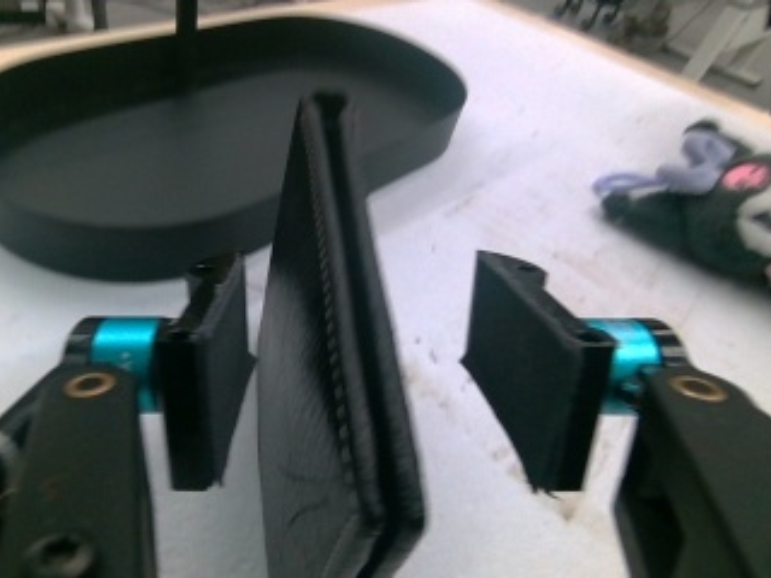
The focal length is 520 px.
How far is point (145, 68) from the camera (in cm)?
30.2
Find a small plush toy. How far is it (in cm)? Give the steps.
Position in the image: (726, 208)
Edge pixels: (704, 263), (757, 153)
Size in pixels = sqrt((757 - 704)^2 + (263 - 153)^2) = 122 px
True size ≈ 6.5 cm
Depth = focal length * true size / size in pixels = 520 * 6.5 / 122 = 27.7 cm
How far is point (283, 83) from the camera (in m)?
0.351
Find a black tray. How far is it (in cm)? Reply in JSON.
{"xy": [119, 138], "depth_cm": 27.5}
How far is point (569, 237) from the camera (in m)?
0.285
